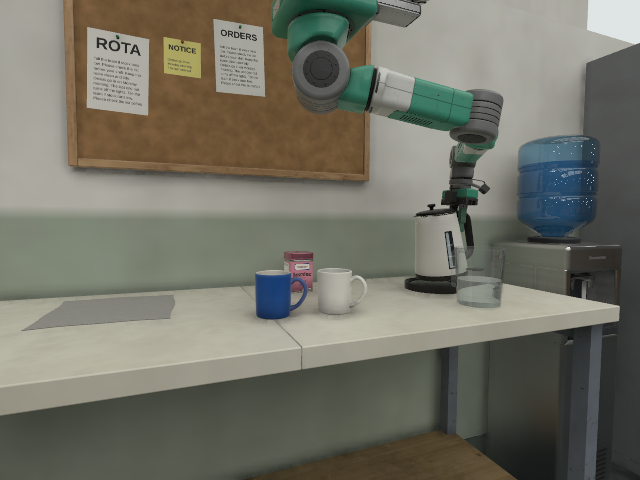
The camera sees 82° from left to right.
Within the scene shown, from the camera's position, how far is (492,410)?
1.555m

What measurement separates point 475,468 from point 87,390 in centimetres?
126.1

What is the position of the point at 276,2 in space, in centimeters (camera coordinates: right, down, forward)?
(-9.0, -49.0, 75.9)

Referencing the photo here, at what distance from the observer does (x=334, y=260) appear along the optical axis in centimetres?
129.1

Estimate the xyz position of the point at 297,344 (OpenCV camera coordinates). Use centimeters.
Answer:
(-3.8, 17.8, 62.7)

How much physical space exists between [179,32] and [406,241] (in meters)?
1.006

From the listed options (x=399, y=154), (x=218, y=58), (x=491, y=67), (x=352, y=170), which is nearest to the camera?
(x=218, y=58)

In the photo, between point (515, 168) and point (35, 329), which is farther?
point (515, 168)

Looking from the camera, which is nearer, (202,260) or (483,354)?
(202,260)

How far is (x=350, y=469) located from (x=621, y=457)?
1.276 meters

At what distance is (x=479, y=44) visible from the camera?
147.9 cm

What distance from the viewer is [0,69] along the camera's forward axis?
0.922 meters

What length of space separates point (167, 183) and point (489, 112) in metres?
0.865

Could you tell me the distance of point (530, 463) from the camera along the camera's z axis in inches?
54.78

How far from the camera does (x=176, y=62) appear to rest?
105.4 centimetres

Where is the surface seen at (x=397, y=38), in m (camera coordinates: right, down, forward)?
(0.282, -0.732, 1.338)

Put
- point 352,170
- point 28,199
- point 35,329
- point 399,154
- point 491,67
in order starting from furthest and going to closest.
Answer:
point 491,67 > point 399,154 > point 352,170 > point 28,199 > point 35,329

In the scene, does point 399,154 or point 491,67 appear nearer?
point 399,154

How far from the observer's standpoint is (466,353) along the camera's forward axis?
1539 mm

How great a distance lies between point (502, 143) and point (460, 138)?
2.827 feet

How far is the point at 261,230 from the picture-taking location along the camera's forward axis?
118.9 cm

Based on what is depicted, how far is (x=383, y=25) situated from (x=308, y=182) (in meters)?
0.635

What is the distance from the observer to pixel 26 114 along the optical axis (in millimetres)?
946
